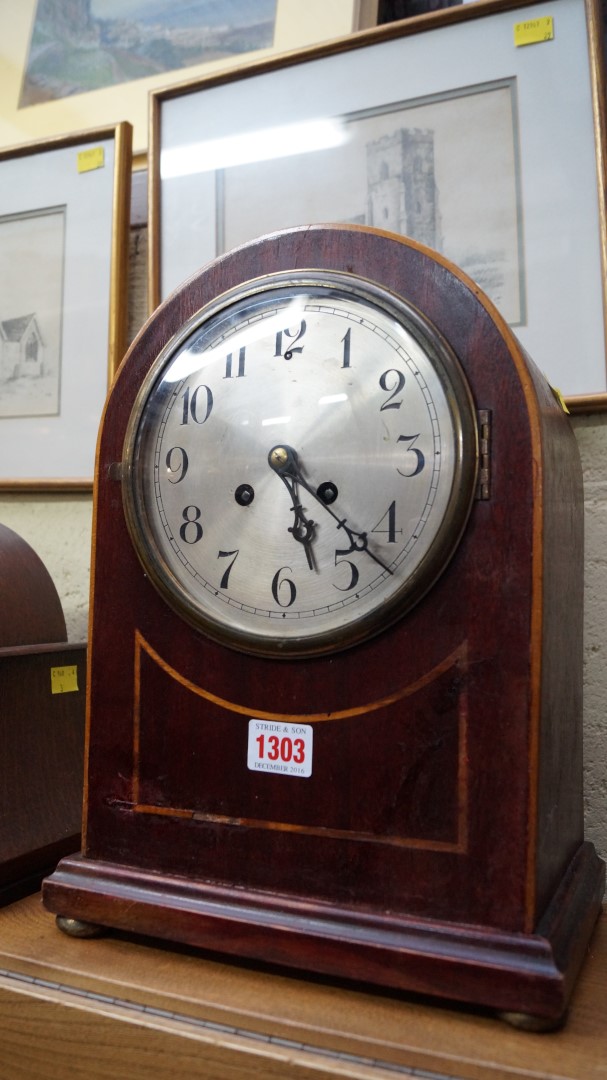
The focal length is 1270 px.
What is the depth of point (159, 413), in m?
0.610
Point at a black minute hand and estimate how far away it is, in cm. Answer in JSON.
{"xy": [295, 474], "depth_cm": 57.5}
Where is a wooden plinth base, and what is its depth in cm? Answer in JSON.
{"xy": [350, 934], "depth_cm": 54.0}
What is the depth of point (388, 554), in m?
0.556
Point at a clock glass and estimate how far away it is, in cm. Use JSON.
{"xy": [298, 464], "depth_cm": 57.5}
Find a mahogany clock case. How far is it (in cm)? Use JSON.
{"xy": [383, 712], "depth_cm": 55.3}
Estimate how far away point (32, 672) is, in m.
0.695
